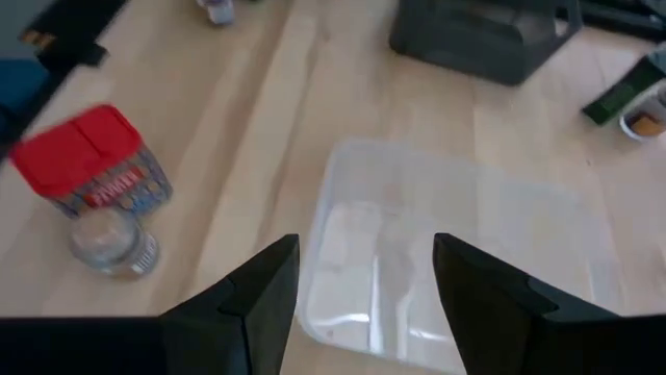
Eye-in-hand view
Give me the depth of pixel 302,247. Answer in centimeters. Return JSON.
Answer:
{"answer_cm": 28.5}
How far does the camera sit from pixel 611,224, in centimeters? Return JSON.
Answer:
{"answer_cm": 33.8}
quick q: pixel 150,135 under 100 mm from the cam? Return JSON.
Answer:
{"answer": false}
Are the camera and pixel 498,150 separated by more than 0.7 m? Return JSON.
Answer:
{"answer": false}
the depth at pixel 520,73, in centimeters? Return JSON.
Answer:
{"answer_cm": 37.4}
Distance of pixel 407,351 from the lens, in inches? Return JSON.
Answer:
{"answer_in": 10.1}
